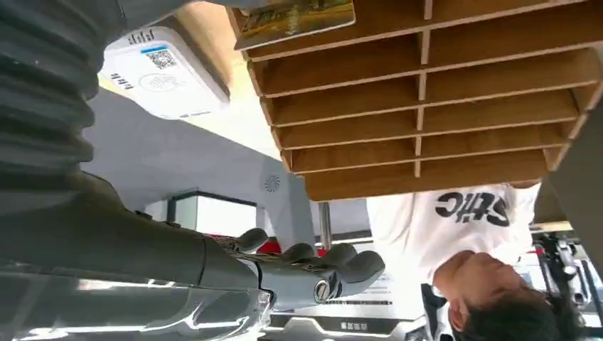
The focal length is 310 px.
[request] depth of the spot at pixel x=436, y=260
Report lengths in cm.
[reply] Estimated at 72.4 centimetres.
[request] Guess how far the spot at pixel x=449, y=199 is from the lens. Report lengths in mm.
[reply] Estimated at 716 millimetres.
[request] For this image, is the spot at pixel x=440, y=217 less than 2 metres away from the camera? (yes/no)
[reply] yes
